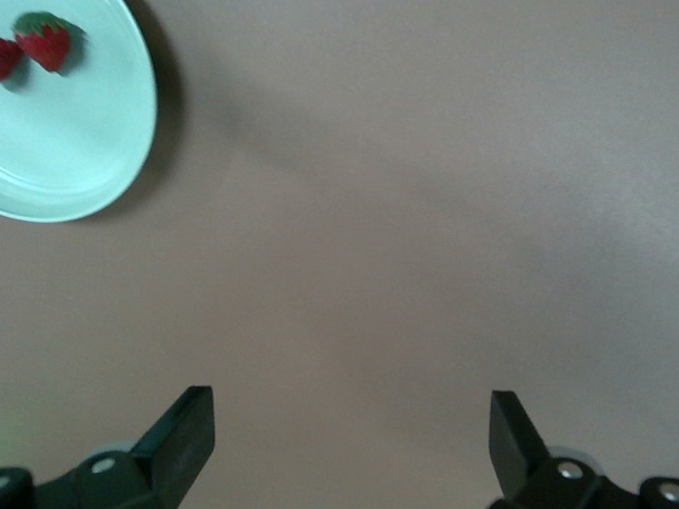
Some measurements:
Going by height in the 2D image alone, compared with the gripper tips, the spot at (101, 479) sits lower.
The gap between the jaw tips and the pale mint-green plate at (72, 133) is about 313 millimetres.
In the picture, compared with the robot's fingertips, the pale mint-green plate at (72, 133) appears higher.
